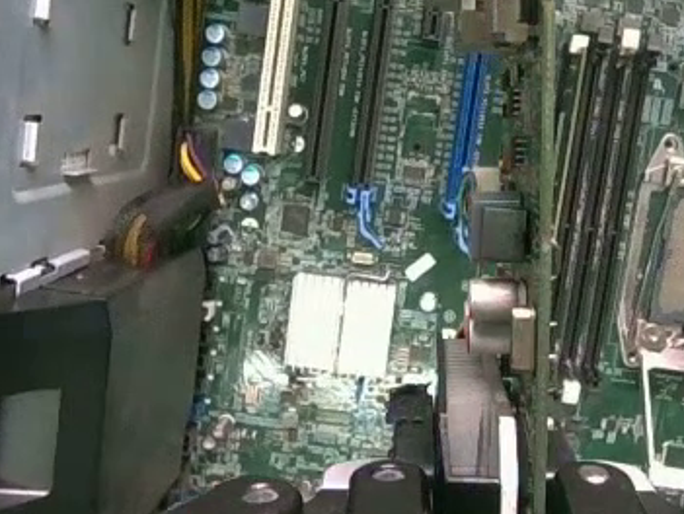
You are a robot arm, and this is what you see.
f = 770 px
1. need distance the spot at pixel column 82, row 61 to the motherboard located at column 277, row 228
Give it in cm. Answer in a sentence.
Measured point to point, the spot at pixel column 82, row 61 and the motherboard located at column 277, row 228 are 11.8 cm apart.
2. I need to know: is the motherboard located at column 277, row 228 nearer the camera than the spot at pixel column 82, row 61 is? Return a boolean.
False
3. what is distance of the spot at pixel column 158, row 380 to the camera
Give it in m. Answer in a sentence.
The depth of the spot at pixel column 158, row 380 is 0.284 m.
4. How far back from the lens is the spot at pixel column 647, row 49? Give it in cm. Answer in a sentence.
The camera is separated from the spot at pixel column 647, row 49 by 29.0 cm.
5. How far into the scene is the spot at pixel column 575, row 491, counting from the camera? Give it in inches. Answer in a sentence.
The distance between the lens and the spot at pixel column 575, row 491 is 4.1 in.
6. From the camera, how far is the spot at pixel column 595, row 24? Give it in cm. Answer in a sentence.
From where the picture was taken, the spot at pixel column 595, row 24 is about 30.1 cm away.
